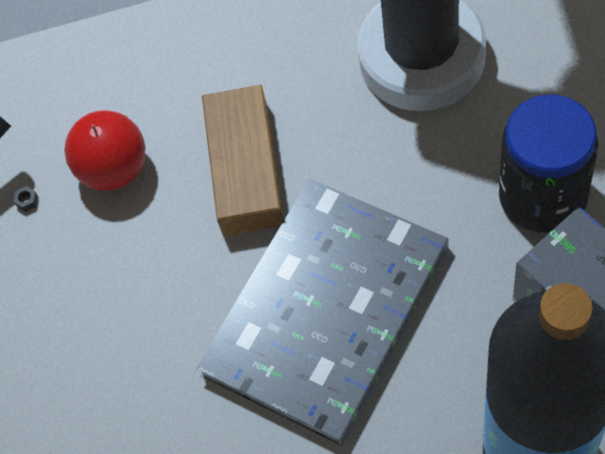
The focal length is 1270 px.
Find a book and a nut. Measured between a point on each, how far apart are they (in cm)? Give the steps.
Book: at (324, 310), depth ~ 108.4 cm
Nut: at (23, 194), depth ~ 118.5 cm
Offset across the image ~ 29.8 cm
Depth offset = 118.5 - 108.4 = 10.1 cm
Distance = sqrt(offset across the image**2 + depth offset**2) = sqrt(29.8**2 + 10.1**2) = 31.5 cm
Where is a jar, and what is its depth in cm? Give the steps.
Position in the image: (546, 162)
Edge pixels: (501, 154), (593, 172)
Apparent span = sqrt((593 - 501)**2 + (172 - 154)**2) = 94 px
Physical span ~ 7.6 cm
Depth = focal length * physical span / apparent span = 1270 * 7.6 / 94 = 102.7 cm
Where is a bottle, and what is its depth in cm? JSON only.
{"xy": [546, 375], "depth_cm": 78.5}
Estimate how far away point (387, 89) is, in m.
1.164
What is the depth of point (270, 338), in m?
1.079
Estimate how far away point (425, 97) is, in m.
1.158
